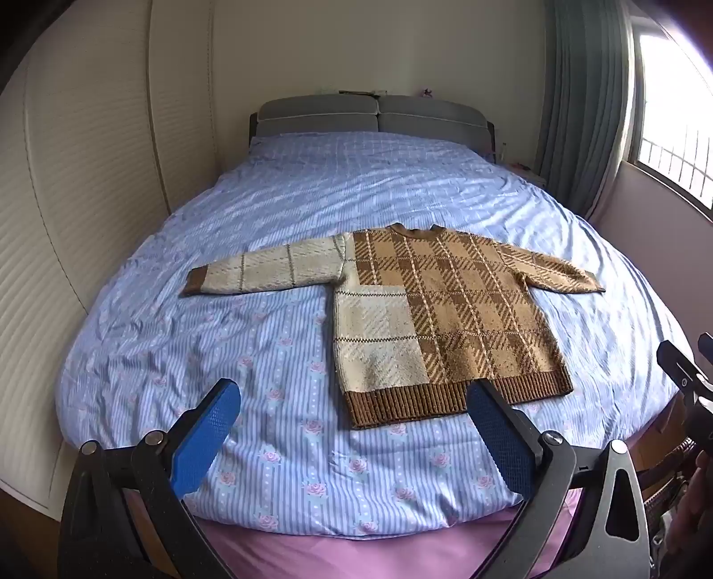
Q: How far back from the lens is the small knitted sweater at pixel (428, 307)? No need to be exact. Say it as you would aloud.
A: forty-five centimetres
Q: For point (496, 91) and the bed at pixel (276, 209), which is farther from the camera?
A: point (496, 91)
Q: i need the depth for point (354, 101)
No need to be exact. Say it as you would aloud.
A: one hundred sixty-four centimetres
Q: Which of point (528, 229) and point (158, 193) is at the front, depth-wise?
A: point (528, 229)
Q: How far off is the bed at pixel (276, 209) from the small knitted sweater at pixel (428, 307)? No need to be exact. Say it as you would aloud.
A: fifty-two centimetres
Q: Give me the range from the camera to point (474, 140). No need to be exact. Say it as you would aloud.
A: one hundred sixty-nine centimetres
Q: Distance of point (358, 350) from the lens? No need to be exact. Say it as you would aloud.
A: thirty-nine centimetres
